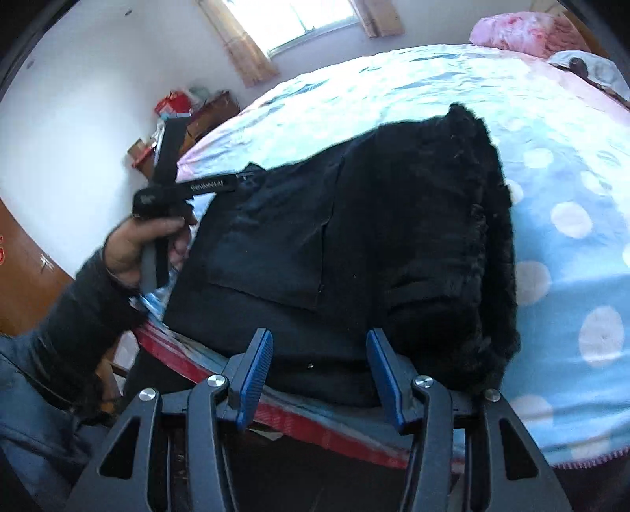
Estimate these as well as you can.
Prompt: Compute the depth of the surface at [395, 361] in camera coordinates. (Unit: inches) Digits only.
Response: 3.3

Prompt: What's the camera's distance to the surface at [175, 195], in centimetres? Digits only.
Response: 21.1

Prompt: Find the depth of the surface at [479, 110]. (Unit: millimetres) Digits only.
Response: 207

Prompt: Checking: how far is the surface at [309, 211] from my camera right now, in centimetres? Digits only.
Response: 17.7

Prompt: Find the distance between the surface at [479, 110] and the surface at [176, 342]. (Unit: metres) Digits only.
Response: 0.474

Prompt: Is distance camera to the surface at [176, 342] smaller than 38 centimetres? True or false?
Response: True.

